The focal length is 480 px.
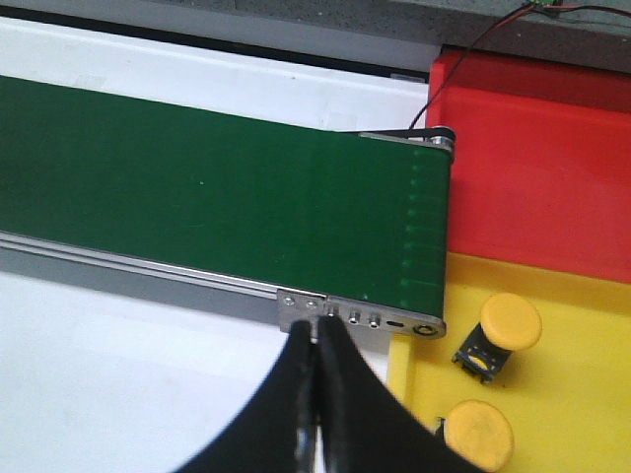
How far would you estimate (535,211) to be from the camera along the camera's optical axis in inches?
17.78

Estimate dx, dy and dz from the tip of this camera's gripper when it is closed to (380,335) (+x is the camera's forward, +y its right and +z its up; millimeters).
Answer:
(264, 50, -55)

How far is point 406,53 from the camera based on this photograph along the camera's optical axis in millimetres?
533

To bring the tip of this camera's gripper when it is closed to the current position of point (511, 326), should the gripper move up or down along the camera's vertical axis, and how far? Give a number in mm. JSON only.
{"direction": "down", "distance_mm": 32}

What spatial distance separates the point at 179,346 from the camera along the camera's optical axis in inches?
14.71

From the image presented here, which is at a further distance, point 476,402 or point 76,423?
point 76,423

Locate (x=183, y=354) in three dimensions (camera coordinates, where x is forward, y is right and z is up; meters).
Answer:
(0.370, -0.097, -0.098)

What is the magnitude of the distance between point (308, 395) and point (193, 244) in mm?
273

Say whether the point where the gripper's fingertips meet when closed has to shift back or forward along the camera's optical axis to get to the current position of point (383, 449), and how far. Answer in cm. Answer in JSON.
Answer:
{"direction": "back", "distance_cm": 5.3}

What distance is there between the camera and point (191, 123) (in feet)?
1.329

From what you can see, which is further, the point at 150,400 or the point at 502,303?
the point at 150,400

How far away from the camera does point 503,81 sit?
526mm

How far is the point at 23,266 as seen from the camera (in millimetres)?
408

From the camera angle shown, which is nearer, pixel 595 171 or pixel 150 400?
pixel 150 400

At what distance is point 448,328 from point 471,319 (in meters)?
0.021

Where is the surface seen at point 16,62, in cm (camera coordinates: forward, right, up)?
(54.4, -32.9, 18.1)

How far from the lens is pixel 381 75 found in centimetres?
55.4

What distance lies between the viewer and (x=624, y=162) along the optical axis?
0.489 m

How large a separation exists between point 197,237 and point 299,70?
0.936 ft

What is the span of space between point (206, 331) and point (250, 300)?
4.3 centimetres

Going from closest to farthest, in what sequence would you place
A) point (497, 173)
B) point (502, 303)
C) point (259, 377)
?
point (502, 303)
point (259, 377)
point (497, 173)

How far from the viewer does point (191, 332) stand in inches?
14.96

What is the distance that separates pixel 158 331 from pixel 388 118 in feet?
1.022

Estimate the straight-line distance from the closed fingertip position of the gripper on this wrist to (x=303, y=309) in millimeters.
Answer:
224

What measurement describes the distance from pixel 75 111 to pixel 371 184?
0.833 ft

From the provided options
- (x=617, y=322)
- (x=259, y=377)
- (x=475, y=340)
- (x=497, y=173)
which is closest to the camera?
(x=475, y=340)

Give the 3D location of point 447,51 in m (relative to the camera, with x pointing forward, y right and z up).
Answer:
(0.514, 0.142, 0.183)
